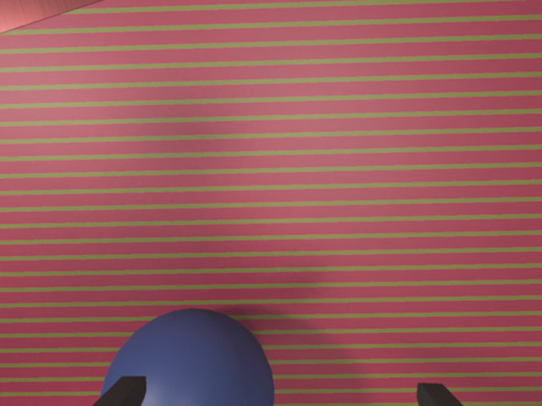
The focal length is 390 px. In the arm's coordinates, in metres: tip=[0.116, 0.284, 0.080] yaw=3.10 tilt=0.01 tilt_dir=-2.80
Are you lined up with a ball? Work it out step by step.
Ball: pixel (196, 361)
Going straight down, the gripper lands at: (278, 267)
Offset right in the picture ≈ -0.031 m
Offset up in the picture ≈ -0.018 m
Picture right, in the arm's axes = (cos(yaw), sin(yaw)) = (cos(3.10), sin(3.10)) = (-0.999, 0.042)
Picture up, in the arm's axes = (-sin(yaw), cos(yaw)) = (-0.042, -0.999)
Move = offset right × picture right + offset up × picture up = -0.031 × (-0.999, 0.042) + (-0.018) × (-0.042, -0.999) = (0.032, 0.017) m
Target = tip + move = (0.116, 0.284) + (0.032, 0.017) = (0.148, 0.301) m
Length of the move = √(0.032² + 0.017²) = 0.036 m
Lined up (within 0.02 m)? 0.036 ≥ 0.02, so no
